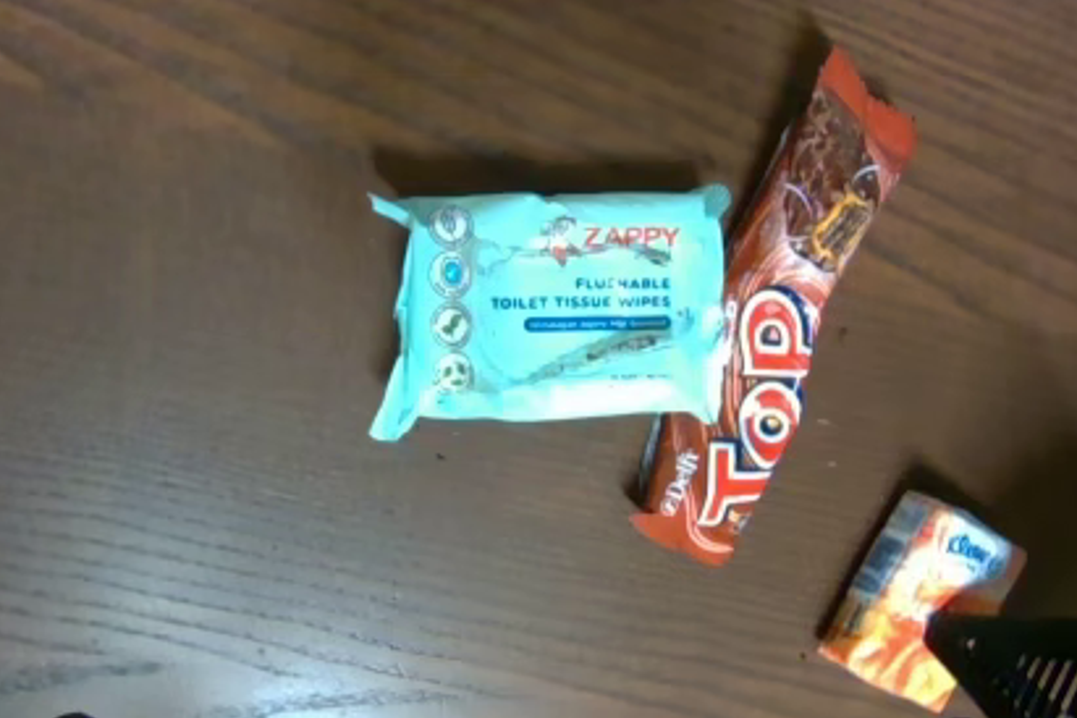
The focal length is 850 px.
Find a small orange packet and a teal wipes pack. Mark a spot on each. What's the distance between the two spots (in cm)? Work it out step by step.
Small orange packet: pixel (936, 564), depth ≈ 32.6 cm
Teal wipes pack: pixel (559, 310), depth ≈ 27.5 cm
Gap across the image ≈ 17.2 cm
Depth gap = 32.6 − 27.5 = 5.1 cm
Distance = √(gap across the image² + depth gap²) = √(17.2² + 5.1²) = 17.9 cm
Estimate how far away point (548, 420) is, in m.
0.310
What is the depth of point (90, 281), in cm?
27.2
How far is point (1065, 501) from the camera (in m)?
0.366
